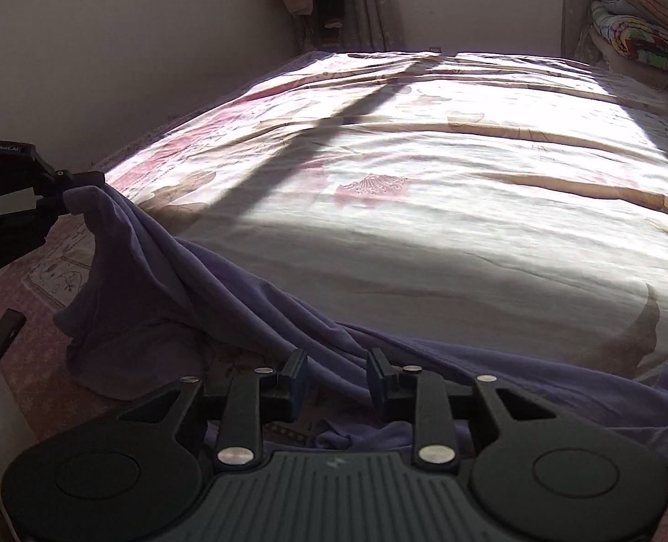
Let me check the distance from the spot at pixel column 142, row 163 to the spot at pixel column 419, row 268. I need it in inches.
About 28.4 inches
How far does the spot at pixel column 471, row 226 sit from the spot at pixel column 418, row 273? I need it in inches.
About 3.3 inches
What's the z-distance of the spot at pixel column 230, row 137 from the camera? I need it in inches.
About 25.8 inches
